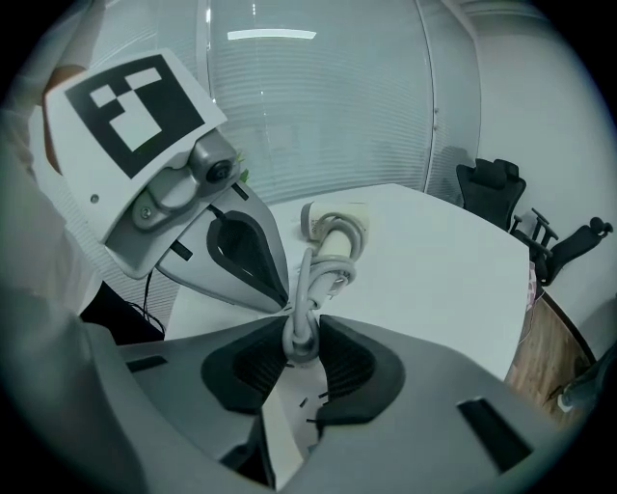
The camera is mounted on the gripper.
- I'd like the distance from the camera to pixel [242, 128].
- about 36.7 cm
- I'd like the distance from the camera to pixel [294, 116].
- about 39.4 cm
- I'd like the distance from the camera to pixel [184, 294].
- about 19.2 cm
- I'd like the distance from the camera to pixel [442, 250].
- about 22.4 cm
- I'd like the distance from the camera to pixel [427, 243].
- about 24.7 cm
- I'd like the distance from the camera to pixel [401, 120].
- about 49.6 cm
